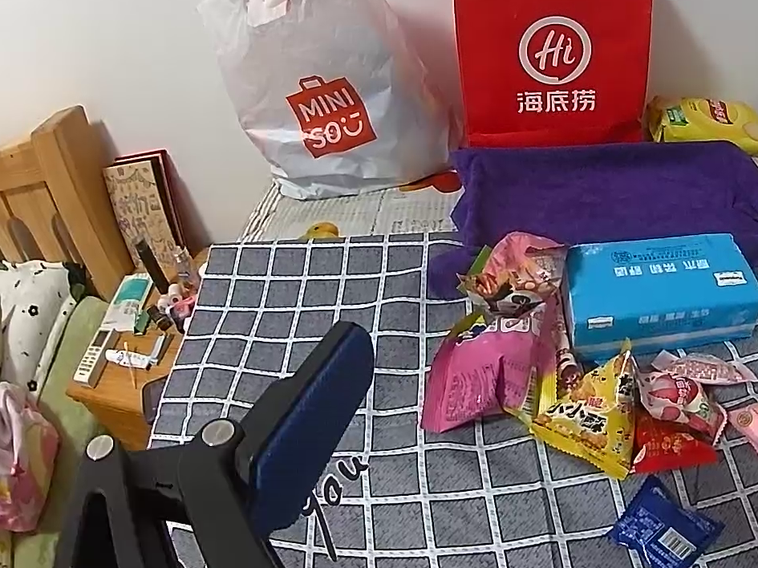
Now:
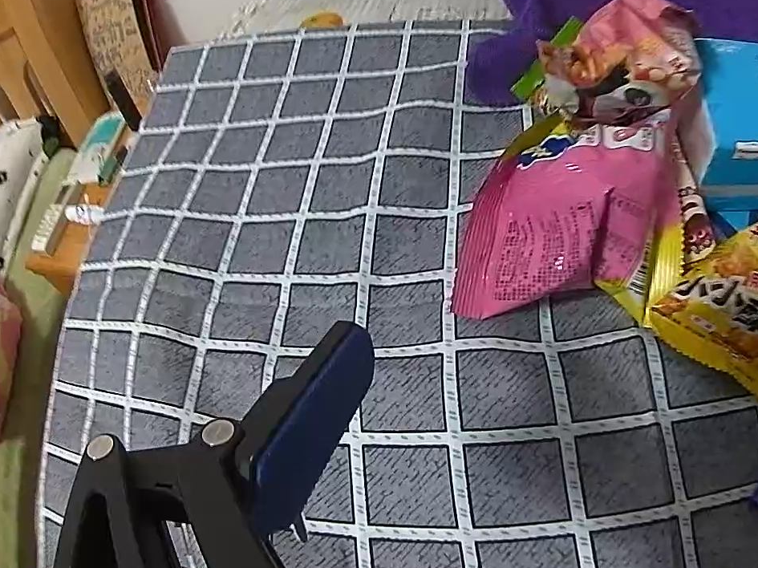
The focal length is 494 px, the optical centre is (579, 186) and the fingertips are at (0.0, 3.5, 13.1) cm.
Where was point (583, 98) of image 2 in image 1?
[490, 302]
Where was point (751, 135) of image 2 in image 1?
[597, 314]
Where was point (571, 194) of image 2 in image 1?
[483, 359]
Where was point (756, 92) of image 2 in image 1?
[607, 282]
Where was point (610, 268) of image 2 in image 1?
[510, 400]
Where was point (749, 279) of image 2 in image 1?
[588, 402]
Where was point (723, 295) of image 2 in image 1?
[572, 412]
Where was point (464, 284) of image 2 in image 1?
[428, 412]
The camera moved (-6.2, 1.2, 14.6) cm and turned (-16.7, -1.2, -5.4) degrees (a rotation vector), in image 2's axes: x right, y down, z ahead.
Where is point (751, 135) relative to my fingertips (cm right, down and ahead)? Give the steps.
In image 1: (597, 314)
Lens distortion: small
With the camera's turn undone = (597, 314) rotated by (16.7, 1.2, 5.4) degrees = (602, 169)
Disparity in x = 602 - 751 = -149 px
Pixels from centre = 602 - 579 = 23 px
Depth = (focal length × move right - pixels from centre × move ahead) / disparity = (494 × (-6.2) - 23 × 14.6) / (-149) = (-3062.8 - 335.8) / (-149) = -3398.6 / (-149) = 22.8 cm
Right of the camera ≈ 8.3 cm
Down from the camera ≈ -2.5 cm
Offset = (right, down, depth) - fingertips = (8.3, -2.5, 22.8) - (0.0, 3.5, 13.1) = (8.3, -6.0, 9.7) cm
Would the fingertips close on that exact spot? no
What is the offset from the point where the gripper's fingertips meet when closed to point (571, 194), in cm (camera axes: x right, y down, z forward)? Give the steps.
In image 1: (483, 359)
Lens distortion: too large to triangulate
Depth ≈ 19.0 cm
Right of the camera = (x - centre x) × depth / focal length = (571 - 579) × 19.0 / 494 = -0.3 cm
Down from the camera = (y - centre y) × depth / focal length = (194 - 186) × 19.0 / 494 = 0.3 cm
Offset = (right, down, depth) - fingertips = (-0.3, 0.3, 19.0) - (0.0, 3.5, 13.1) = (-0.3, -3.2, 5.9) cm
Would the fingertips close on that exact spot? no
